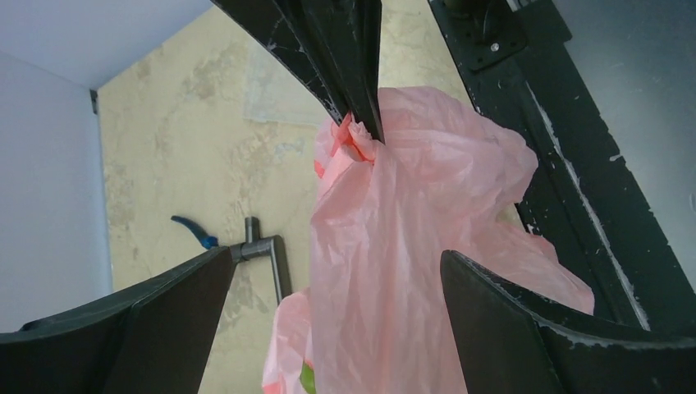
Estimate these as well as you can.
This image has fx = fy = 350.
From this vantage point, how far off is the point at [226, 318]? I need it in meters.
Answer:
About 0.538 m
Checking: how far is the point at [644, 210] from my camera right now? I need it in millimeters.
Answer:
About 344 mm
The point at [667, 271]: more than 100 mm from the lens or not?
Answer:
Yes
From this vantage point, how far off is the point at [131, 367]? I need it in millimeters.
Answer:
About 81 mm
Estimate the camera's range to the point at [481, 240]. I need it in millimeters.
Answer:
About 204 mm
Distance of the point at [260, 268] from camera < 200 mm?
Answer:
No
